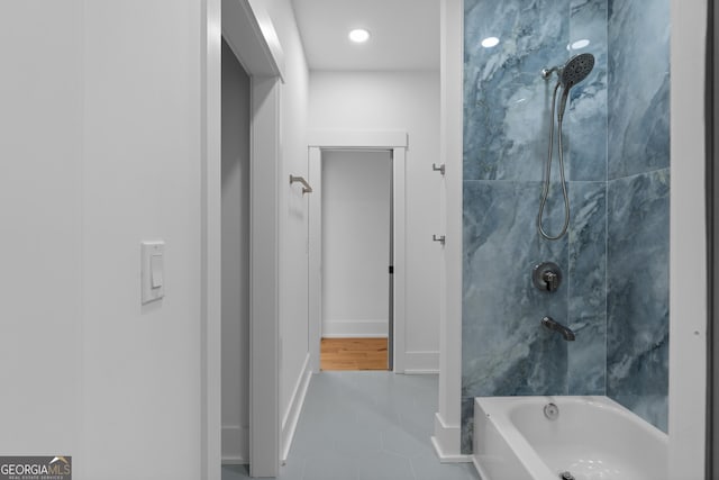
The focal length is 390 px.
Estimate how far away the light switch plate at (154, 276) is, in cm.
70.2
